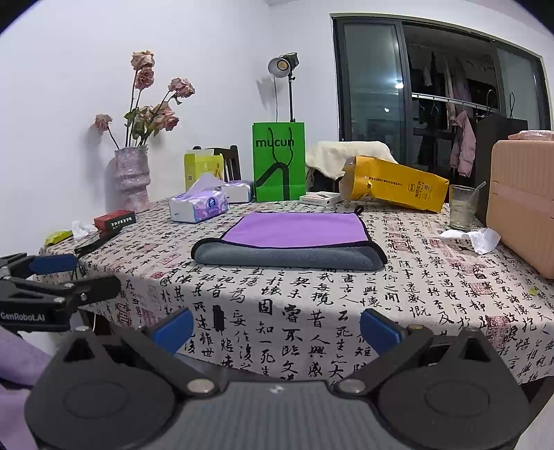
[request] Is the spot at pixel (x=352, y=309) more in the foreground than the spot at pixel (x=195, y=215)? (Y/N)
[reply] Y
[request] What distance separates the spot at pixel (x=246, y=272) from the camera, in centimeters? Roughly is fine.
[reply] About 36 cm from the camera.
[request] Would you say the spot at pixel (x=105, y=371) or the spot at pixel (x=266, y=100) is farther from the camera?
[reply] My answer is the spot at pixel (x=266, y=100).
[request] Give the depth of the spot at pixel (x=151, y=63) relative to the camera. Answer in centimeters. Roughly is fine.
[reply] About 56 cm from the camera.
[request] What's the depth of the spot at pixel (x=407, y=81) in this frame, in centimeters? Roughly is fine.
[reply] The spot at pixel (x=407, y=81) sits about 172 cm away.
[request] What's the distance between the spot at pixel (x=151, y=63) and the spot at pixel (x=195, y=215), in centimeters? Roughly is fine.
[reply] Approximately 51 cm.
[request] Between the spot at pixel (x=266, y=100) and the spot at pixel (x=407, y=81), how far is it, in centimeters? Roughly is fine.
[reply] Looks like 129 cm.
